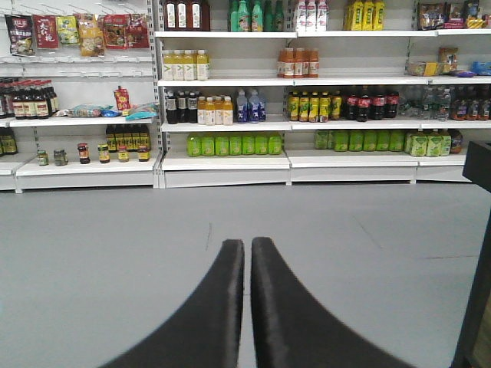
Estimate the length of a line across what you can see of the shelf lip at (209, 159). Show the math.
Real span ~ 87.6 cm
Endpoints: (162, 161), (287, 158)
Apparent span = sqrt((287 - 162)**2 + (161 - 158)**2) = 125 px
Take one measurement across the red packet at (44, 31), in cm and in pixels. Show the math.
Real span ~ 13.5 cm
Endpoints: (35, 32), (56, 30)
Apparent span = sqrt((56 - 35)**2 + (32 - 30)**2) = 21 px
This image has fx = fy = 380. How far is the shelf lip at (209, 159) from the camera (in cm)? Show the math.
Distance = focal length * real span / apparent span = 380 * 87.6 / 125 = 266.3 cm
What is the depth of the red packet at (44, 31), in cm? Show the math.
Distance = focal length * real span / apparent span = 380 * 13.5 / 21 = 244.3 cm
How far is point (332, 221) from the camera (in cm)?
215.0
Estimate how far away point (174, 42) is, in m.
2.619
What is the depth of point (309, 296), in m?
0.083
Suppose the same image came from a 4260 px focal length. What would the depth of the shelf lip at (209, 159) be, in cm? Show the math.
Distance = focal length * real span / apparent span = 4260 * 87.6 / 125 = 2985.4 cm
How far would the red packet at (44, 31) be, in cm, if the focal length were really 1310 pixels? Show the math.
Distance = focal length * real span / apparent span = 1310 * 13.5 / 21 = 842.1 cm
